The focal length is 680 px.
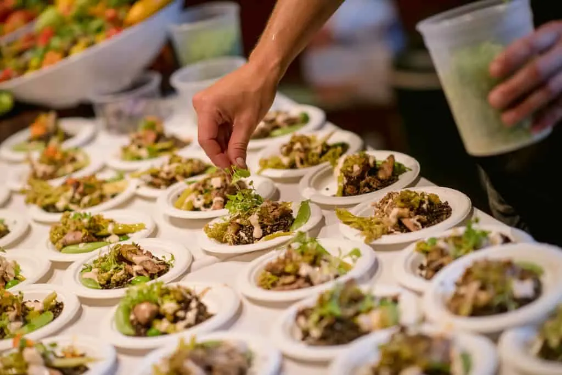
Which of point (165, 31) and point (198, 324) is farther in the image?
point (165, 31)

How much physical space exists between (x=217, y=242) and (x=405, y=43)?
4.34 metres

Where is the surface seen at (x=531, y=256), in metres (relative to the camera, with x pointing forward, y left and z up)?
(1.67, -0.62, -0.17)

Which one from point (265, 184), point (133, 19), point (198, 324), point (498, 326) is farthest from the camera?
point (133, 19)

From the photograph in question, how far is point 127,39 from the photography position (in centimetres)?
381

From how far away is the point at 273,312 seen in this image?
1.83 m

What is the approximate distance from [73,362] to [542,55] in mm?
1422

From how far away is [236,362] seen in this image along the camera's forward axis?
155 centimetres

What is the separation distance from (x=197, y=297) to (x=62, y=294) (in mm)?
477

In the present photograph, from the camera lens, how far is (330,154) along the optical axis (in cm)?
271

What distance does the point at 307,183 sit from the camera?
2549 mm

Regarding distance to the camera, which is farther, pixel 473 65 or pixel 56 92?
pixel 56 92

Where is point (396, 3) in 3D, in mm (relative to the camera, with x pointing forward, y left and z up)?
(6281, -1069, 1701)

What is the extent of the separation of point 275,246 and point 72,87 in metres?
2.29

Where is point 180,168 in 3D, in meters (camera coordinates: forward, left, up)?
(2.89, 0.43, 0.08)

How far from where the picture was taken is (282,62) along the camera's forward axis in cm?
244

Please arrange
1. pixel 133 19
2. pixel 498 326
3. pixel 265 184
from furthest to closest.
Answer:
1. pixel 133 19
2. pixel 265 184
3. pixel 498 326

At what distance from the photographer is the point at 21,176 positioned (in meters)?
3.35

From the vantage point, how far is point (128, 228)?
8.17 ft

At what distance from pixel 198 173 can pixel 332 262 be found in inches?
46.7

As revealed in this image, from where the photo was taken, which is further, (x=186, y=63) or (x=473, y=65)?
(x=186, y=63)

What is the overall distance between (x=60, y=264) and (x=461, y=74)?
1482 mm

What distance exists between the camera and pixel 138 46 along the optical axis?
3.89 metres
